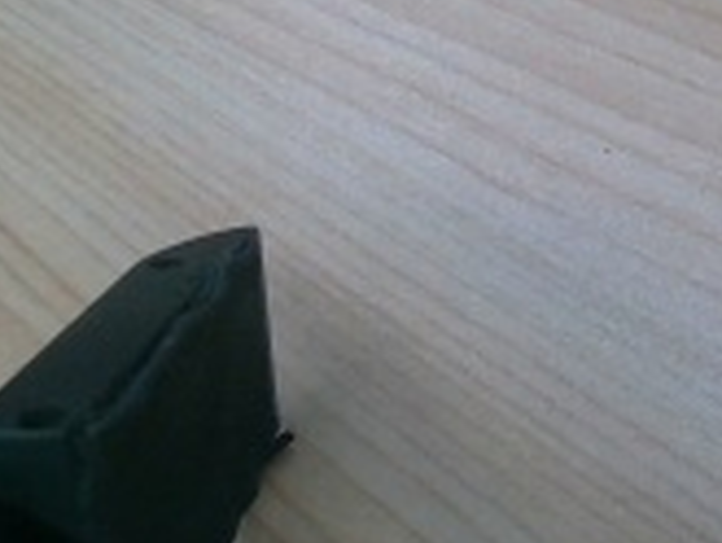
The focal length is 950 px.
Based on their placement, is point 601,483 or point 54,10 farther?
point 54,10

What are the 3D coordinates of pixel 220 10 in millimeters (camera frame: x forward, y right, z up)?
(136, -19, 36)

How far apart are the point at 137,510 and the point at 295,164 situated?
0.062m

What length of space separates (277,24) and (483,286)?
0.161 ft

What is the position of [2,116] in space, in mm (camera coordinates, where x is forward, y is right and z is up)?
(134, -46, 21)

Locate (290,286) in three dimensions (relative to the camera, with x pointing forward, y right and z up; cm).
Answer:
(11.6, -0.8, -0.2)

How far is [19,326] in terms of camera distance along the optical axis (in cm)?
12.0

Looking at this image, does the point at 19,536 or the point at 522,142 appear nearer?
the point at 19,536

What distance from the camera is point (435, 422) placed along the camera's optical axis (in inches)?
4.18

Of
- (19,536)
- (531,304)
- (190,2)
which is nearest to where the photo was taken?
(19,536)

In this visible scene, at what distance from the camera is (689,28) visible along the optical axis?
0.402 ft

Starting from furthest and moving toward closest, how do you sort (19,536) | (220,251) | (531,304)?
(531,304) > (220,251) > (19,536)

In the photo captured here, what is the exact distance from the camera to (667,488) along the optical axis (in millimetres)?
99

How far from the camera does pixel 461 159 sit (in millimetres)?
119

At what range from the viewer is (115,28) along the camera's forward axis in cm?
13.8

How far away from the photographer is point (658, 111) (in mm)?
118

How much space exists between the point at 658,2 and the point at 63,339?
90 millimetres

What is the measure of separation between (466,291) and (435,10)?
0.042 metres

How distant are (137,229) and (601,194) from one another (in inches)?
2.24

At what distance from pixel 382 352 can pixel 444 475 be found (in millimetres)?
16

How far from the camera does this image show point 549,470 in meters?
0.102

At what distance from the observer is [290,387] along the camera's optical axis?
0.365 feet

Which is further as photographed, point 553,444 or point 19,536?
point 553,444
